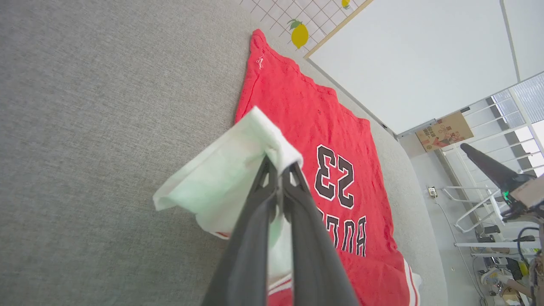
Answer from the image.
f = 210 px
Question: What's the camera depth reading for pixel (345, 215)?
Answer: Its depth is about 27.7 centimeters.

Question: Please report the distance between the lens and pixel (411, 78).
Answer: It's roughly 121.5 centimeters from the lens.

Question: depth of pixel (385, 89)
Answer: I'd estimate 129.8 centimeters.

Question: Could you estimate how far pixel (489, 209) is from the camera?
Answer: I'd say 233.7 centimeters.

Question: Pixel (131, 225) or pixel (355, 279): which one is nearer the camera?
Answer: Looks like pixel (131, 225).

